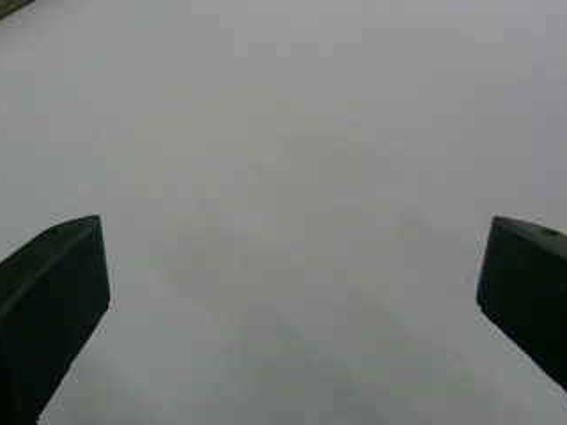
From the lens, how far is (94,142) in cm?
24.4

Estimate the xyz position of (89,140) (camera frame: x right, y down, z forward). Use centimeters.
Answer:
(-12.8, -4.8, 24.5)

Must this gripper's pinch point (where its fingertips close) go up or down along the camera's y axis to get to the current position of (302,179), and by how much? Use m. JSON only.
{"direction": "up", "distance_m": 0.025}

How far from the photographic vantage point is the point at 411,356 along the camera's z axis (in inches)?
6.57

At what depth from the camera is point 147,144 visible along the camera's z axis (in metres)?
0.24

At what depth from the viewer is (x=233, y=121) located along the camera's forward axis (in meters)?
0.25

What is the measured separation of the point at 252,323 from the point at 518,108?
197mm

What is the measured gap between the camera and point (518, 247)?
0.09 meters

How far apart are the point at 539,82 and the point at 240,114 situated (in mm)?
184

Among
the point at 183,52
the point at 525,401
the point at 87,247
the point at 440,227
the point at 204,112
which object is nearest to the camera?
the point at 87,247

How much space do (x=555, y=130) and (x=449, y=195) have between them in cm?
7.7

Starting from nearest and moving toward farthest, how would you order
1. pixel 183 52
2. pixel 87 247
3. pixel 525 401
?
pixel 87 247, pixel 525 401, pixel 183 52

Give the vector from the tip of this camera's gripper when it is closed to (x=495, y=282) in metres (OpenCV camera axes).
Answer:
(0.049, 0.010, -0.020)

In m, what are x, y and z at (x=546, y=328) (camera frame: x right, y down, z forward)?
(0.052, 0.023, 0.080)

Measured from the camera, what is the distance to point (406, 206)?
20.6 cm

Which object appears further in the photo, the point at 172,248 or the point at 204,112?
the point at 204,112

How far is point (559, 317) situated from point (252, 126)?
195 millimetres

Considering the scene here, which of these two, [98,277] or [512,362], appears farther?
[512,362]

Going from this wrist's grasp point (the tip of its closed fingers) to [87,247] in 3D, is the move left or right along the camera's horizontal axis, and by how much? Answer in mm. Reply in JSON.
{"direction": "left", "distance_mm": 42}

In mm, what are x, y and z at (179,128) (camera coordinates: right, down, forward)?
(-68, -55, 246)

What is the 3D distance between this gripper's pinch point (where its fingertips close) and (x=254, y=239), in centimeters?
9.0

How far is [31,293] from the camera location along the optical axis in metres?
0.06

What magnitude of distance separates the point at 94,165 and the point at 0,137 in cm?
8.2

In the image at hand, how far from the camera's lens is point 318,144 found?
0.758 ft

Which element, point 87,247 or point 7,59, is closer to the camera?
point 87,247

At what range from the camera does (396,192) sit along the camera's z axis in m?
0.21
